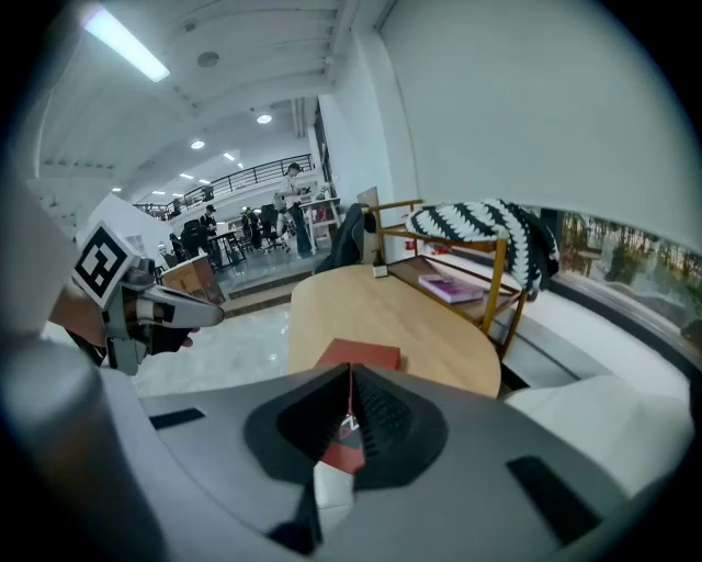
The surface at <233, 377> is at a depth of 96.8 cm.
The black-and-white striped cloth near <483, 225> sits 31.1 cm from the camera.
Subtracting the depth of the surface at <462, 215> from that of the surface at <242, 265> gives 273.0 cm.
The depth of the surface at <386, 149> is 99.7 cm.
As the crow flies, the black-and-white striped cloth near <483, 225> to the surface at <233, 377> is 158.8 cm.
